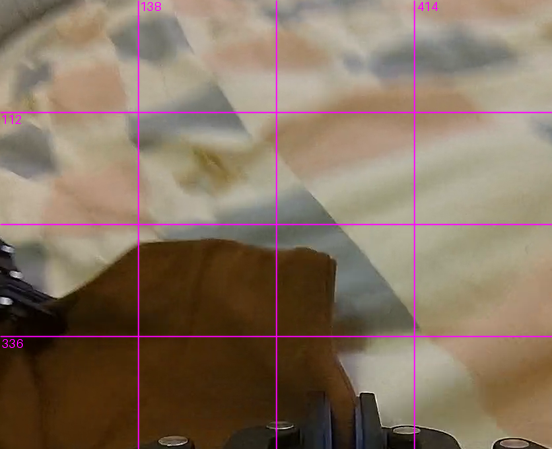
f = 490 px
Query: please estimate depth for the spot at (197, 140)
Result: About 45.9 centimeters
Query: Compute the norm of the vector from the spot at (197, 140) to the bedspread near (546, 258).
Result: About 33.7 centimeters
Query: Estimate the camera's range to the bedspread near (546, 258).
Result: About 20.7 centimeters
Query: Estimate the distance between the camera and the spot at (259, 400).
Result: About 19.1 centimeters
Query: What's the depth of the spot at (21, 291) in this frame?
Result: About 31.9 centimeters
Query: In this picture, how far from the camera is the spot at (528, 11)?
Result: About 42.3 centimeters
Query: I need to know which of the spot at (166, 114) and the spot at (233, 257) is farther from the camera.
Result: The spot at (166, 114)
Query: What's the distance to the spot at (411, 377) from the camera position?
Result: About 19.0 centimeters
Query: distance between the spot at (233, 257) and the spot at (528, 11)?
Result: About 39.9 centimeters
